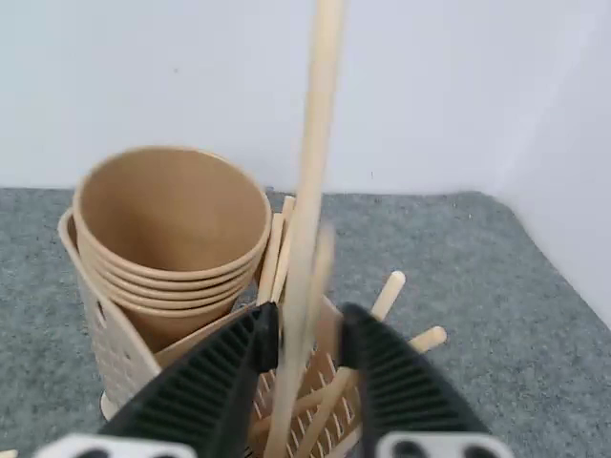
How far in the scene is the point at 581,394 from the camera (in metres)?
0.38

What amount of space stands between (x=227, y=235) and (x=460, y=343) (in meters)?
0.27

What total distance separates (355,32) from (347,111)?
0.08 metres

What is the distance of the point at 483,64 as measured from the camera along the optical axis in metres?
0.47

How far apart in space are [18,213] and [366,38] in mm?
361

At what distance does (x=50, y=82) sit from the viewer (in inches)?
14.43

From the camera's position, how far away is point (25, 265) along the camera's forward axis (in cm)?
35.1

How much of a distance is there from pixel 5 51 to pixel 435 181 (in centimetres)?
47.9

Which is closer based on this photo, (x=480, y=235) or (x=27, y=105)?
(x=27, y=105)

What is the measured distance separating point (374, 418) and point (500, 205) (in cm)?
57.2

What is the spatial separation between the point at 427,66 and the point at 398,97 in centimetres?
4.2

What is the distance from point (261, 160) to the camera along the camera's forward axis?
47.9 centimetres

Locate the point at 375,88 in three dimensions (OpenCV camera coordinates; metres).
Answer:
(0.064, -0.150, 0.459)

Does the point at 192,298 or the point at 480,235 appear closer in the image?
the point at 192,298

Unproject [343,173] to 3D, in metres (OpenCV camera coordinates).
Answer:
(0.034, -0.069, 0.523)

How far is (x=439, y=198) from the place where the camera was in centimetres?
57.2

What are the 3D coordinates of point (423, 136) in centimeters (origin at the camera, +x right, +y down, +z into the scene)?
(13.1, -11.2, 52.1)

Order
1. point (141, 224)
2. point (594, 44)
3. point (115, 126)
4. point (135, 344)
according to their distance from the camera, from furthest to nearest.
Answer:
1. point (594, 44)
2. point (115, 126)
3. point (141, 224)
4. point (135, 344)

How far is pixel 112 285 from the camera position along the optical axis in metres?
0.16

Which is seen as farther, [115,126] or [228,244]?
[115,126]

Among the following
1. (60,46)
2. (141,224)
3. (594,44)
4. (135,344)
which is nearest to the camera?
(135,344)

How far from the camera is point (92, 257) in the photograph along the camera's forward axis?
6.30 inches

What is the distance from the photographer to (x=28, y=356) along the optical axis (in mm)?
297
